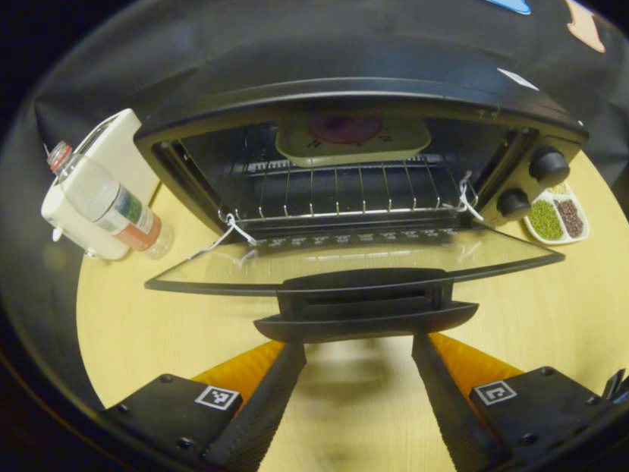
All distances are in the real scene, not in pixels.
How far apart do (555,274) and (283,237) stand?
361mm

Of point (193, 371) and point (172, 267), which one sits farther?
point (172, 267)

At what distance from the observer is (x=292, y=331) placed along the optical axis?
11.1 centimetres

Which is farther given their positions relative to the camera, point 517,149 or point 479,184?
point 479,184

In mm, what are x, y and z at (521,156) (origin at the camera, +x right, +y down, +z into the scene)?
(160, -71, 129)

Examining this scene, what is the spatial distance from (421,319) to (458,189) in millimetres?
187

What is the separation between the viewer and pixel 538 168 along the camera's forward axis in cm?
12.4

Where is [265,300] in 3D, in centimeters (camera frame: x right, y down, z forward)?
(-5.3, 7.8, 24.7)

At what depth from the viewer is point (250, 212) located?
0.265m

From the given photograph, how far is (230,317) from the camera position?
0.799 feet

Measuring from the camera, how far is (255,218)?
0.260 metres

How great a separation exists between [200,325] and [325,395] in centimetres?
16.1

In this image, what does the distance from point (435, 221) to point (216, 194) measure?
233 mm

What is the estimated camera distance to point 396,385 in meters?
0.186

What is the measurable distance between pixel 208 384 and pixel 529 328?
312 mm

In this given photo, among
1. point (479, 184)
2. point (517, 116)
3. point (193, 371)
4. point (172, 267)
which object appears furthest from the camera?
point (172, 267)

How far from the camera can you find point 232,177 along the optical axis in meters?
0.253

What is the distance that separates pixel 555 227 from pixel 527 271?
0.101m

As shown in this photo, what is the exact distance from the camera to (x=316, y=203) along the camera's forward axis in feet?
0.863

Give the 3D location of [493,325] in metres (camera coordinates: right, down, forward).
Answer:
(0.188, 0.114, 0.193)

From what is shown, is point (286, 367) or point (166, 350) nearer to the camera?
point (286, 367)

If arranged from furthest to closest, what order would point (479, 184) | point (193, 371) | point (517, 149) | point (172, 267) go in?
point (172, 267)
point (193, 371)
point (479, 184)
point (517, 149)

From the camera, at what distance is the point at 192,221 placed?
318 millimetres
